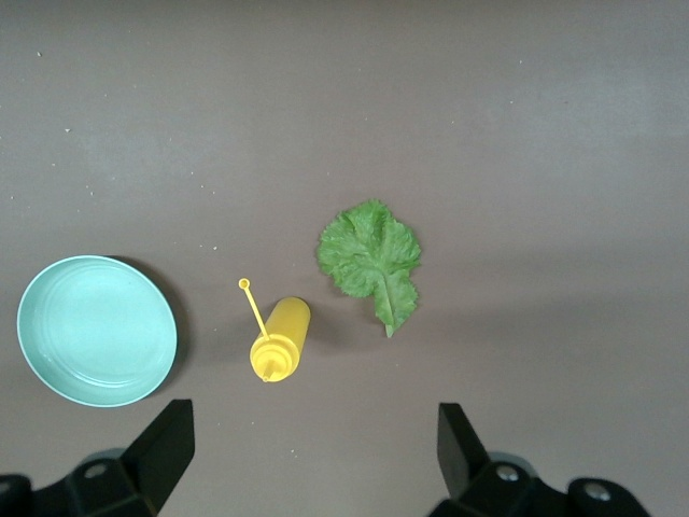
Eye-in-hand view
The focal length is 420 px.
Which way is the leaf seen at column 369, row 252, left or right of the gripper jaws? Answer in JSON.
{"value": "right"}
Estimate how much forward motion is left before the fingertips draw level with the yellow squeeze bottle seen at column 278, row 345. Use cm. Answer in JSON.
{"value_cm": 22.6}
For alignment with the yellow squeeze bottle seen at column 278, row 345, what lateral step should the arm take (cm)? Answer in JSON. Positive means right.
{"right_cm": -5.2}
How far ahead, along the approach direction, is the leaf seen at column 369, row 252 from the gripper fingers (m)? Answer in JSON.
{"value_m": 0.357}
